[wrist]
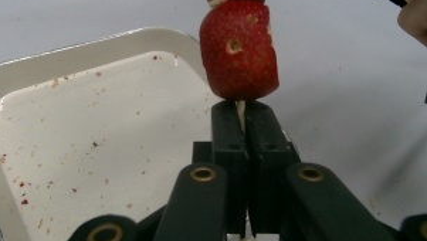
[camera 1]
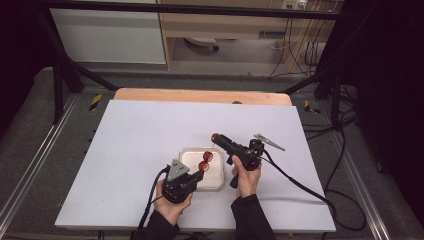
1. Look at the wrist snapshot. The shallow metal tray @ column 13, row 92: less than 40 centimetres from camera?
yes
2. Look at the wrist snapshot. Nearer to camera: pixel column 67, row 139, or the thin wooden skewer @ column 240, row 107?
The thin wooden skewer @ column 240, row 107 is closer.
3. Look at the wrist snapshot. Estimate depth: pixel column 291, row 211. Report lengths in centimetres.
That's 7.1 centimetres.
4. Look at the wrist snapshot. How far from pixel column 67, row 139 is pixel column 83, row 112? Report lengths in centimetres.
~2.1 centimetres
